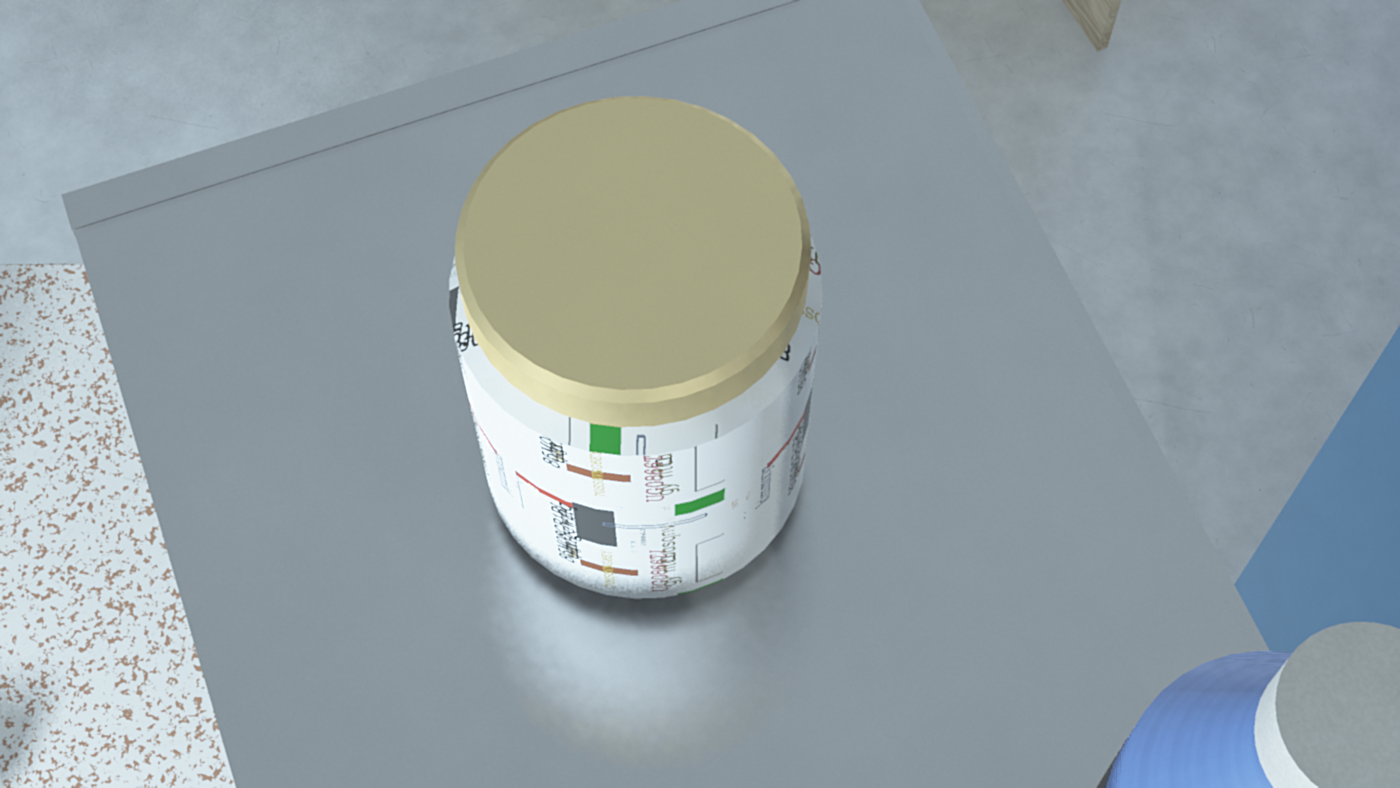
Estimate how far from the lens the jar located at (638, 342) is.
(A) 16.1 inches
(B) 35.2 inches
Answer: (A)
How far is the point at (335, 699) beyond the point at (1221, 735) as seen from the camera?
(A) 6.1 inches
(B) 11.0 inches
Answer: (A)
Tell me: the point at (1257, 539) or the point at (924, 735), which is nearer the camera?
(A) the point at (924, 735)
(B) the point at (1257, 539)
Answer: (A)
